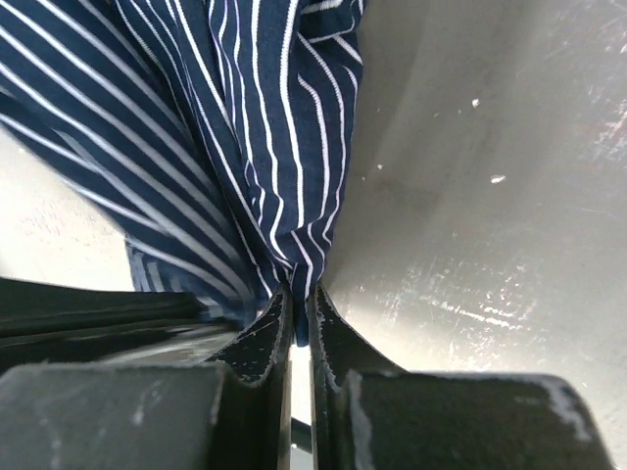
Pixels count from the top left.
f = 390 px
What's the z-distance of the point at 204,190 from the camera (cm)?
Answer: about 10.8 cm
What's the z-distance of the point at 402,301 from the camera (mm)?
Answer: about 137 mm
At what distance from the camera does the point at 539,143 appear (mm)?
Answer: about 87 mm
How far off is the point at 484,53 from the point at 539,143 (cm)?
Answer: about 2.4 cm
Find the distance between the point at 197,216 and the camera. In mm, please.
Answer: about 109 mm
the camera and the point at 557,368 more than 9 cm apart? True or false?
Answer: true
